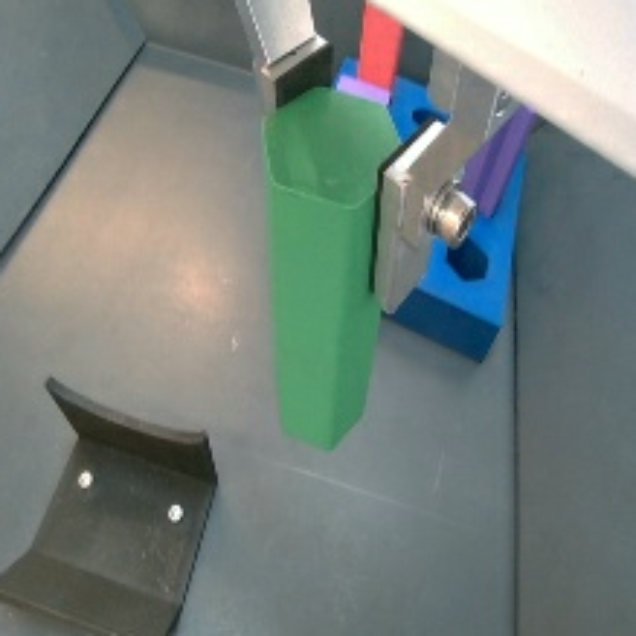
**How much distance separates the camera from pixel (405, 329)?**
about 17.9 inches

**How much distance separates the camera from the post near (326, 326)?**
about 5.4 inches

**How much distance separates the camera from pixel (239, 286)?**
about 18.2 inches

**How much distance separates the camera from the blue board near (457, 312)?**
about 16.3 inches

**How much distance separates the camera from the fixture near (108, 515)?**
about 13.9 inches

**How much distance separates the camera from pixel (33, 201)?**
about 18.9 inches

